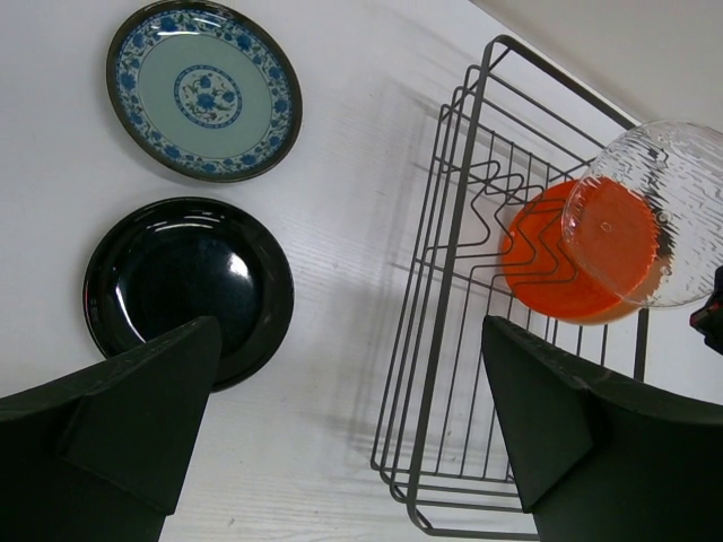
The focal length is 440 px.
Input: Is it the case that the surface at (185, 437) is closer to the camera than the surface at (92, 318)? Reply YES or NO.
Output: YES
Input: What's the depth to the surface at (226, 253)?
Output: approx. 36 centimeters
Input: In terms of depth, which comes first from the camera: the surface at (417, 78) or the surface at (592, 151)?
Output: the surface at (417, 78)
Input: Which is further off, the surface at (324, 491) or the surface at (72, 352)?
Output: the surface at (324, 491)
